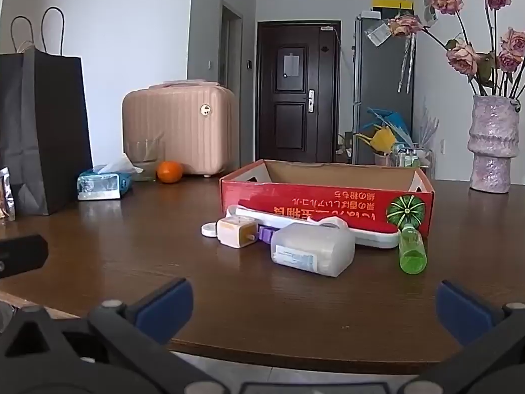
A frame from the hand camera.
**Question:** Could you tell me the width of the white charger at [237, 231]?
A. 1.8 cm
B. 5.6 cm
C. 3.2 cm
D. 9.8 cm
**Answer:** B. 5.6 cm

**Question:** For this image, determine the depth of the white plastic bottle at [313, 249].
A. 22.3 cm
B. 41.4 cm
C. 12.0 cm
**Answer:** B. 41.4 cm

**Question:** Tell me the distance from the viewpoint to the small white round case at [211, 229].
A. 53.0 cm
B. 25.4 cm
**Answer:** A. 53.0 cm

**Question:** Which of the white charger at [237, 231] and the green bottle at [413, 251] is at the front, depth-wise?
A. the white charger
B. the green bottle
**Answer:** B. the green bottle

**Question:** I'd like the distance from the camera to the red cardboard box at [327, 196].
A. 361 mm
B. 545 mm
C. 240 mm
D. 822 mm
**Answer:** B. 545 mm

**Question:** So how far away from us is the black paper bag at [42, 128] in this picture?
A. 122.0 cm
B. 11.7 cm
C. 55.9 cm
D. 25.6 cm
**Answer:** C. 55.9 cm

